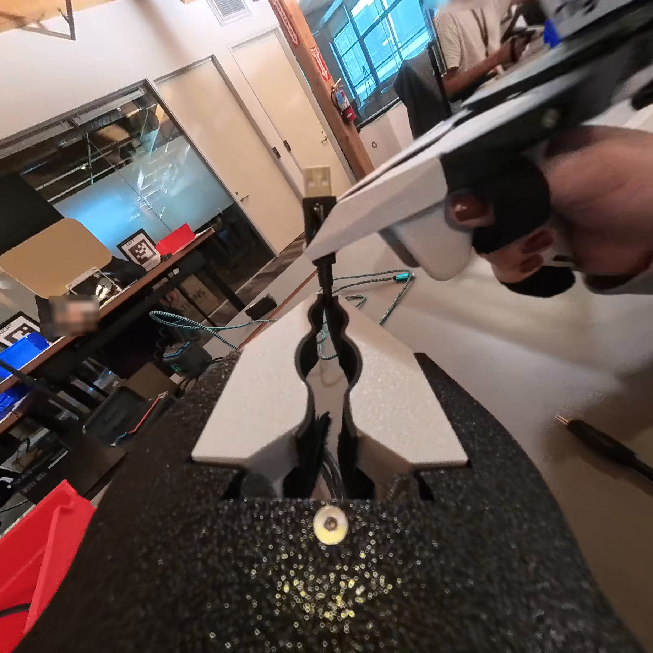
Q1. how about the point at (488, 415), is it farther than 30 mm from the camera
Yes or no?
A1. yes

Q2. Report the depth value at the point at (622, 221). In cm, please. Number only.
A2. 12.4

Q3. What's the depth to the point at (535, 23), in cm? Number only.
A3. 140.1

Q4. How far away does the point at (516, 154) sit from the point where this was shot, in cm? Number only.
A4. 10.9

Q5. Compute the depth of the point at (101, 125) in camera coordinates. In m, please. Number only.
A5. 3.071

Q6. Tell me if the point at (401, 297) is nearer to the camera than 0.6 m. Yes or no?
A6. yes

